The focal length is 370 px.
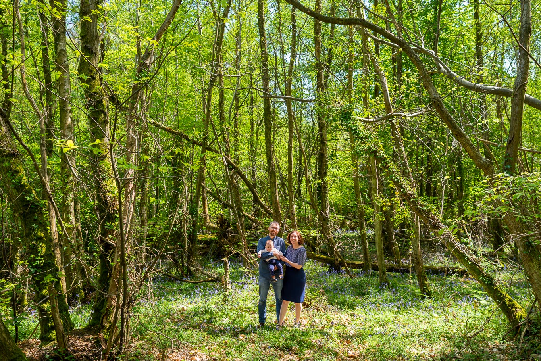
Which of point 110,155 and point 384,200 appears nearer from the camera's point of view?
point 110,155

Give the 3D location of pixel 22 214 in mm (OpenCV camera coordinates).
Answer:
(-3183, 436, 4840)

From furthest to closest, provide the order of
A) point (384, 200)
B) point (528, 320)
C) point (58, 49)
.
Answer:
point (384, 200) → point (58, 49) → point (528, 320)

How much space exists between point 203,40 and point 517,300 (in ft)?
37.7

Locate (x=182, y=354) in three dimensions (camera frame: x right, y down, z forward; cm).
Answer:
(-136, 271, 576)

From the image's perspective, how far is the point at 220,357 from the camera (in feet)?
18.7

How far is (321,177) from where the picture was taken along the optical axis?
12.3 meters

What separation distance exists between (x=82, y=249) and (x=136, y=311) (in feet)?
3.90

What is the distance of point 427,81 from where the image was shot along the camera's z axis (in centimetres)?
611

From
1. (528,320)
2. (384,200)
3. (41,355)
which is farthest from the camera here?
(384,200)

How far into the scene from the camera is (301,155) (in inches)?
692

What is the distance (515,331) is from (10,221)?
8.50m

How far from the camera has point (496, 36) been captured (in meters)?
10.4

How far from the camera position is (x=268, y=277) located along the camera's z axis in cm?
689

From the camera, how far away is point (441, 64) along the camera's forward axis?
631cm

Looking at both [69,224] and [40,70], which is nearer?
[69,224]

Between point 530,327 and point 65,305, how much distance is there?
6.94m

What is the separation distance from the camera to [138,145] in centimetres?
508

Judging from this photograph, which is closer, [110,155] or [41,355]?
[110,155]

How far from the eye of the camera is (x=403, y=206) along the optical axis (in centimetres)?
846

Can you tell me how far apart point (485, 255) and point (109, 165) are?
7.10 m

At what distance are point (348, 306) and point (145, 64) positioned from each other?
6.77m

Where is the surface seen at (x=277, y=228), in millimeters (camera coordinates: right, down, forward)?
(136, 894, 6834)
